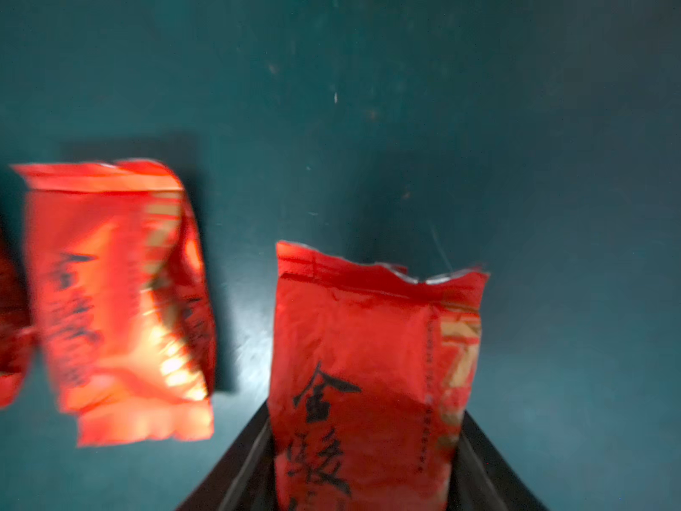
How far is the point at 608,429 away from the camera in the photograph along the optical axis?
129 mm

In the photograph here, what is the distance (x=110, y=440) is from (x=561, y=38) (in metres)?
0.239

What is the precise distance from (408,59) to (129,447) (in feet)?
0.672

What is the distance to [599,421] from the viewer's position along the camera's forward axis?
0.421 ft

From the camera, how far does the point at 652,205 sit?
113 mm

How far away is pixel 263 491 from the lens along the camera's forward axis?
0.066 metres

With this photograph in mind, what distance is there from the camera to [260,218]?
0.123 meters

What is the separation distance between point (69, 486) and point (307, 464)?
15.8cm

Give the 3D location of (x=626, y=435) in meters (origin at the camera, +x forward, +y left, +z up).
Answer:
(0.129, -0.134, -0.079)

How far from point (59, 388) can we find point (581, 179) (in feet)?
0.736

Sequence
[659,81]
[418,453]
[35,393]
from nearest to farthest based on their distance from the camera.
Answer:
1. [418,453]
2. [659,81]
3. [35,393]

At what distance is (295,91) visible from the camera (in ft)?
0.375

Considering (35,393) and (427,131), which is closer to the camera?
(427,131)

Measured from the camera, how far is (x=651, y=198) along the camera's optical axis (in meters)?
0.113

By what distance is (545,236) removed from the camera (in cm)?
11.7

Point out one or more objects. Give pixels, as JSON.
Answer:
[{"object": "red tea bag", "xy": [370, 354]}]

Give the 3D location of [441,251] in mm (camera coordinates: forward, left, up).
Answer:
(121, -44, 2)

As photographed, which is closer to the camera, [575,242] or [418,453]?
[418,453]
